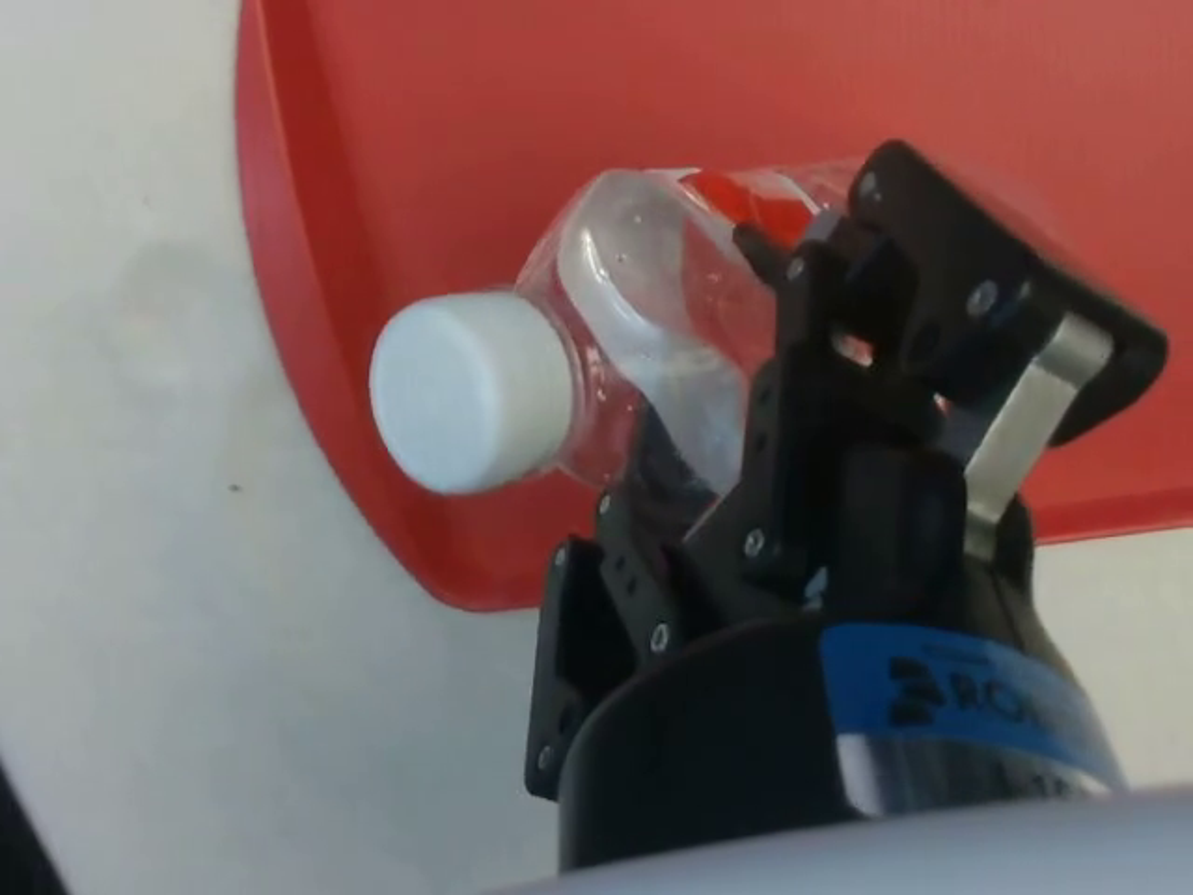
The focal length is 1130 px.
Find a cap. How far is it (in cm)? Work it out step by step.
Pixel: (470, 390)
Edge pixels: (372, 403), (572, 381)
Span in pixels = √((572 - 372)² + (403 - 381)²) = 201 px
True span ≈ 4.4 cm
Depth = focal length × true span / span in pixels = 1130 × 4.4 / 201 = 24.7 cm
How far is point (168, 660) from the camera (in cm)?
49.6
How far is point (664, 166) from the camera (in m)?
0.393
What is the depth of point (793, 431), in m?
0.217
